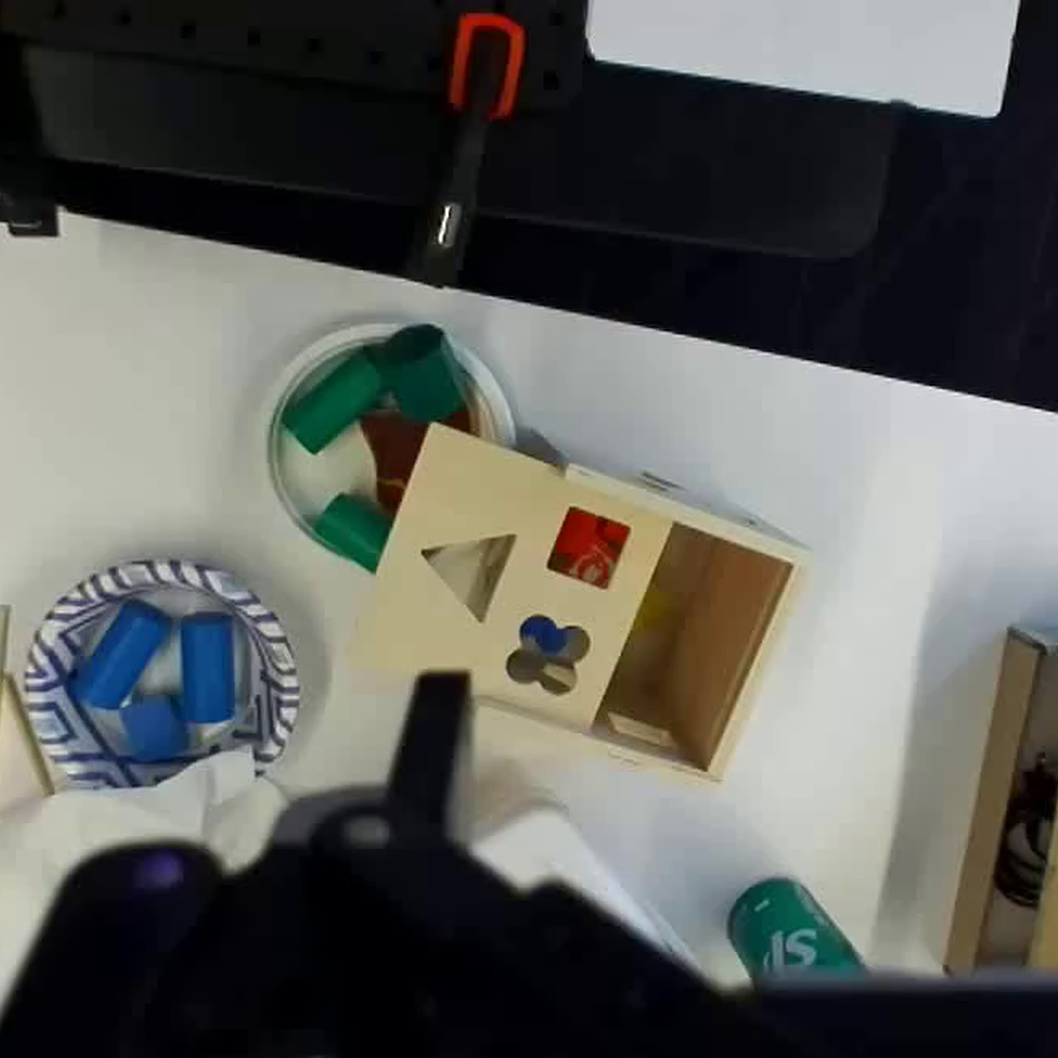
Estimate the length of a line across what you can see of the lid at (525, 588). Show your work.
True size ≈ 14.2 cm
Edge pixels: (391, 539), (630, 628)
Size in the image = √((630 − 391)² + (628 − 539)²) = 255 px
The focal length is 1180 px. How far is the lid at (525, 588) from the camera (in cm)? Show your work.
Depth = focal length × true size ÷ size in the image = 1180 × 14.2 ÷ 255 = 65.7 cm
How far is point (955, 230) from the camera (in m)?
1.639
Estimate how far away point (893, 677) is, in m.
0.798
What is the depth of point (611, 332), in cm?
69.7
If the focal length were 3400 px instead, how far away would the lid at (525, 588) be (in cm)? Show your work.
Depth = focal length × true size ÷ size in the image = 3400 × 14.2 ÷ 255 = 189.3 cm
